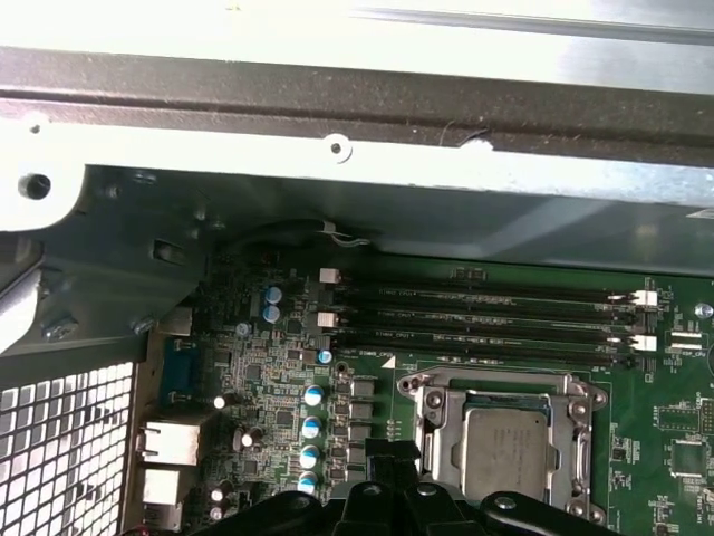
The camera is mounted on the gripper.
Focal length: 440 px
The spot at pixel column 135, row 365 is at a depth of 7.1 in.
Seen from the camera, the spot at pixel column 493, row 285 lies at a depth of 8.6 in.
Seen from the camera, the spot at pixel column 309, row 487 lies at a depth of 8.0 in.
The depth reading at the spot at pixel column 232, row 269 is 8.7 in.
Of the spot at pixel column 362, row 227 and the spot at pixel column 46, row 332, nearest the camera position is the spot at pixel column 46, row 332.
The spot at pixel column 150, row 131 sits 2.9 in from the camera.
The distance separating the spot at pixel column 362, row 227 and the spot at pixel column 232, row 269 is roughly 3.0 in.
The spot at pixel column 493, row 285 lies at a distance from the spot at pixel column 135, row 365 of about 6.6 in.
